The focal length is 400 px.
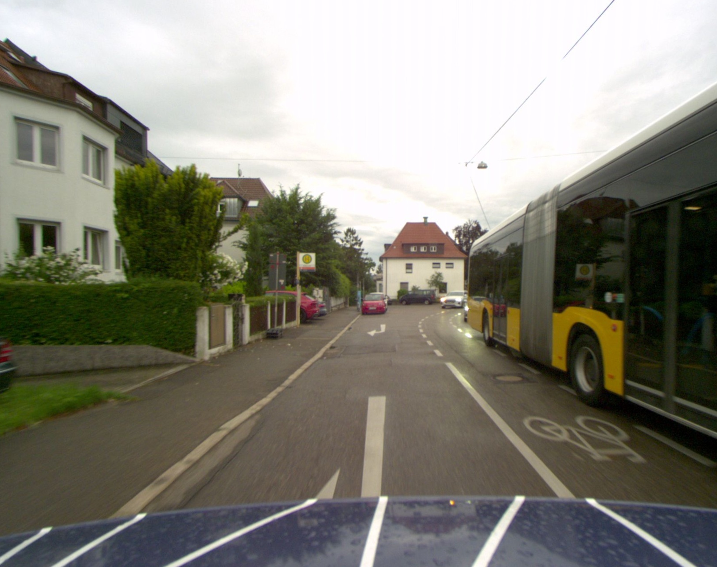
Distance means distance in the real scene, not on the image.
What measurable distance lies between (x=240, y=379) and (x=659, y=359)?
276 inches

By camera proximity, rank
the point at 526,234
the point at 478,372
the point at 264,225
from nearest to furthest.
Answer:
the point at 526,234 < the point at 478,372 < the point at 264,225

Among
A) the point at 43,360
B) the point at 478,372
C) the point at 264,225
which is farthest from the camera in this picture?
the point at 264,225

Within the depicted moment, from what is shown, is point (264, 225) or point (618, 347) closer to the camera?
point (618, 347)

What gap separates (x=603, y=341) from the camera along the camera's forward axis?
458 centimetres

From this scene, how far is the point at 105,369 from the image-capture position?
9234 millimetres

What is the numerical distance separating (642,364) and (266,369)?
291 inches

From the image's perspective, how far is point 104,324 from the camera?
9411 millimetres

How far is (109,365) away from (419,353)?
7.30 m

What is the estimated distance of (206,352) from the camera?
964 cm

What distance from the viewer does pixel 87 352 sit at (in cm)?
943

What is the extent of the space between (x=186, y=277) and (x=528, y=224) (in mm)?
7893

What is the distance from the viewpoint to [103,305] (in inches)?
368

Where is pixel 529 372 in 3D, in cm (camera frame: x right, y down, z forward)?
(352, 182, 801)

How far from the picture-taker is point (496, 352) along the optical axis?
34.8 ft

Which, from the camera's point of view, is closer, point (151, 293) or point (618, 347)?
point (618, 347)

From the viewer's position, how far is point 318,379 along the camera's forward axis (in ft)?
27.3

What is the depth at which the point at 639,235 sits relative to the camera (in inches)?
208

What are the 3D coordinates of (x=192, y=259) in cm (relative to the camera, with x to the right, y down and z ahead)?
(-399, -57, 1014)

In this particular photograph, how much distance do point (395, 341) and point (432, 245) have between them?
4736cm

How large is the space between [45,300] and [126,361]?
87.2 inches

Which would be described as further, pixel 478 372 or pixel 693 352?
pixel 478 372

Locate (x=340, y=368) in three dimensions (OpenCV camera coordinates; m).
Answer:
(-0.39, 1.99, 9.46)
